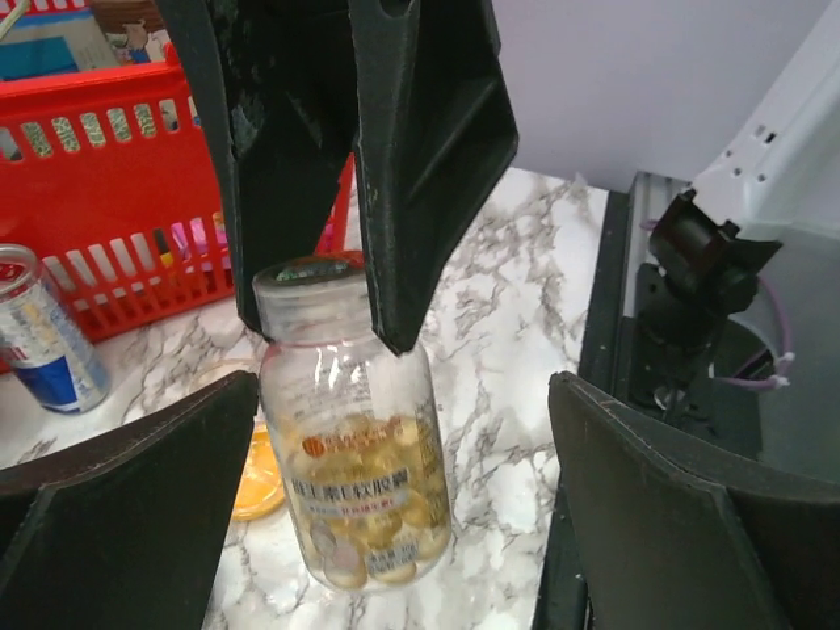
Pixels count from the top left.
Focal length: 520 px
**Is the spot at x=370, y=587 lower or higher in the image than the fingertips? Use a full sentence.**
In the image, the spot at x=370, y=587 appears lower than the fingertips.

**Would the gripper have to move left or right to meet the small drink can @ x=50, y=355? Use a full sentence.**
With the gripper as reference, the small drink can @ x=50, y=355 sits to the left.

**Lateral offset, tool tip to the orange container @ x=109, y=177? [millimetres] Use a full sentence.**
I need to move sideways to line up with the orange container @ x=109, y=177, and the move is 211 millimetres to the left.

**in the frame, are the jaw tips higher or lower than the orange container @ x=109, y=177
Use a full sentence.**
The jaw tips are lower in the frame.

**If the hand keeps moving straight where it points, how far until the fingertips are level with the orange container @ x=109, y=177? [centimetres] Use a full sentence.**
In the pointing direction, the distance still to close between the jaws and the orange container @ x=109, y=177 is 22.1 centimetres.

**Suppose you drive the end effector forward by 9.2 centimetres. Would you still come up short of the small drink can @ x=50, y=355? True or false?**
True

